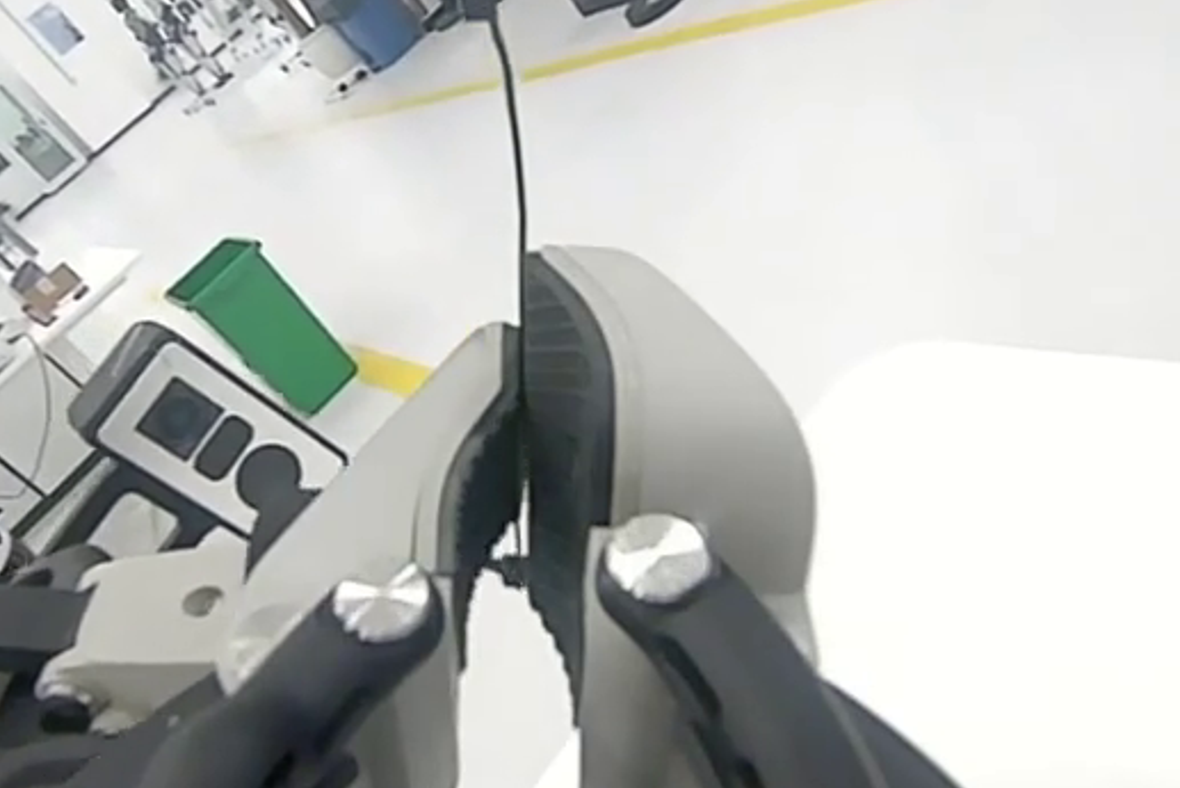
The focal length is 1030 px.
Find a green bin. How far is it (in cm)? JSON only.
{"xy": [268, 316], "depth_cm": 256.7}
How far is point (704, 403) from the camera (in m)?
0.103
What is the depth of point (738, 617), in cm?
8.5
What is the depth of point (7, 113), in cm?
654.6
